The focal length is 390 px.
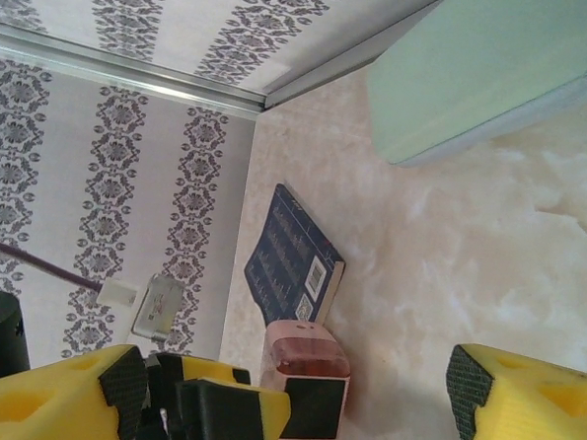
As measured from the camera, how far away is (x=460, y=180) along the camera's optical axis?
22.6 cm

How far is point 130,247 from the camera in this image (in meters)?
0.64

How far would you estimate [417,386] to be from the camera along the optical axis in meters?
0.23

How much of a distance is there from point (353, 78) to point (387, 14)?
5.9 centimetres

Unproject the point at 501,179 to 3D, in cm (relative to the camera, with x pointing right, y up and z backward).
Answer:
(10.9, 2.1, -20.1)

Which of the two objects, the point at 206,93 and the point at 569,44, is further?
the point at 206,93

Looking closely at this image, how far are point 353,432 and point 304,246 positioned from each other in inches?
6.63

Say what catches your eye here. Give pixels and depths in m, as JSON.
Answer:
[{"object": "sharpener", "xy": [305, 375], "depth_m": 0.274}]

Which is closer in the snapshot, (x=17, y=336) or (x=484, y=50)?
(x=484, y=50)

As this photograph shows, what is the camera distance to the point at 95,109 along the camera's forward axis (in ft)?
1.95

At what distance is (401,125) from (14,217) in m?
0.59

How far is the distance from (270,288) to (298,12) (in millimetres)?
286

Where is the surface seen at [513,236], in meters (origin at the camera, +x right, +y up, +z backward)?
(0.109, -0.008, -0.190)

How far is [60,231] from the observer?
1.948ft

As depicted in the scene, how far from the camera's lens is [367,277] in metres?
0.30

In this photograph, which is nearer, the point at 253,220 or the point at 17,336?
the point at 17,336

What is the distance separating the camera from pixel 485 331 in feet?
0.65

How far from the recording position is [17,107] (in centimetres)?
55.5
